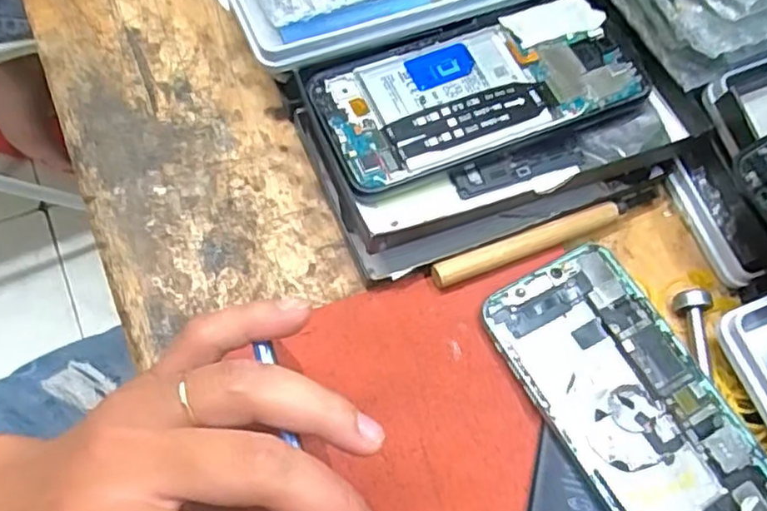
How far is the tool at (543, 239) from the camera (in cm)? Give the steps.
Edge pixels: (432, 278), (656, 196)
True size across the line of sight ≈ 11.7 cm
Apparent size = √((656 − 432)² + (278 − 196)²) = 239 px
Focal length ≈ 670 px
Depth = focal length × true size ÷ apparent size = 670 × 11.7 ÷ 239 = 32.8 cm
